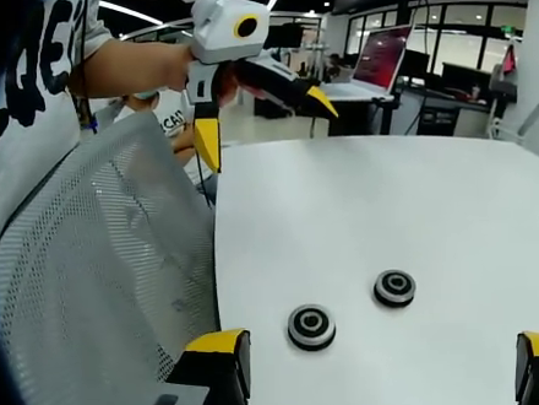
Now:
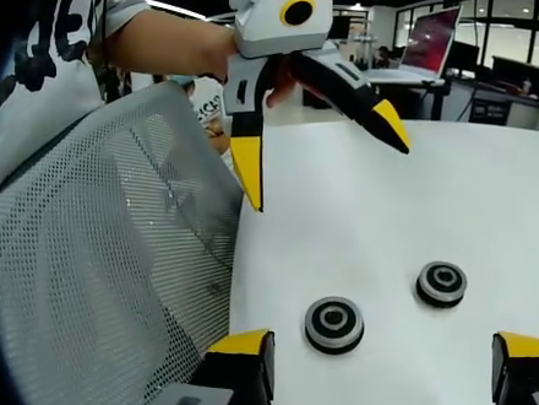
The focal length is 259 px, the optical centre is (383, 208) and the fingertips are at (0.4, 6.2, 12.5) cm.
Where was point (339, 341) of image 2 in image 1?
[316, 340]
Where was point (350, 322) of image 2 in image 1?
[325, 324]
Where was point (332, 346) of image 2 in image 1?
[311, 344]
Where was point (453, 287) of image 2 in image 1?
[404, 290]
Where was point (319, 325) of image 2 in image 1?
[299, 327]
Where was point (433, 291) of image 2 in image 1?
[388, 294]
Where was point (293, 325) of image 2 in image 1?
[275, 330]
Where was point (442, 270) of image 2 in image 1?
[395, 277]
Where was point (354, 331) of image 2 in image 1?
[328, 332]
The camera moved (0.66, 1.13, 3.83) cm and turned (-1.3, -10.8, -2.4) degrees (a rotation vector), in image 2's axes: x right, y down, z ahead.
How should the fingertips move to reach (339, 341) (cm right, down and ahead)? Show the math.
Same point in image 1: (316, 340)
Lens distortion: too large to triangulate
Estimated depth ≈ 15.7 cm
Right of the camera ≈ -3.0 cm
Down from the camera ≈ 9.0 cm
Offset = (right, down, depth) − fingertips = (-3.0, 9.0, 15.7) − (0.4, 6.2, 12.5) = (-3.4, 2.8, 3.2) cm
Is that point where the fingertips would close? no
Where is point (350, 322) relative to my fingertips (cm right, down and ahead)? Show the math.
Same point in image 1: (325, 324)
Lens distortion: too large to triangulate
Estimated depth ≈ 17.1 cm
Right of the camera ≈ -2.3 cm
Down from the camera ≈ 8.1 cm
Offset = (right, down, depth) − fingertips = (-2.3, 8.1, 17.1) − (0.4, 6.2, 12.5) = (-2.7, 1.9, 4.6) cm
Is that point where the fingertips would close? no
